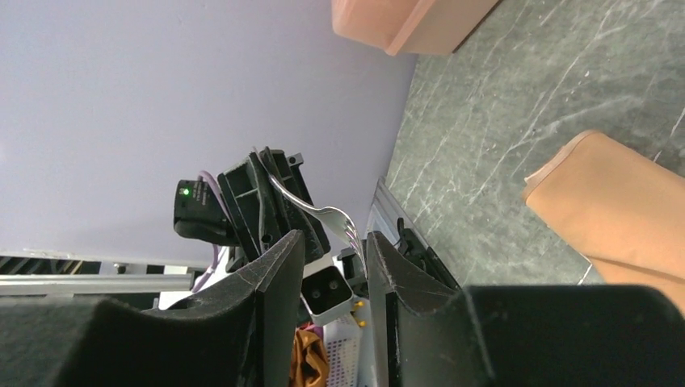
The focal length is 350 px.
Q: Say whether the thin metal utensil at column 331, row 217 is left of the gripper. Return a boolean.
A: True
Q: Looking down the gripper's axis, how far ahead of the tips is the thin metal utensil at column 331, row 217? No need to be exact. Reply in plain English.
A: Depth-wise, along the approach, the thin metal utensil at column 331, row 217 lies in front of the fingers by 10 cm.
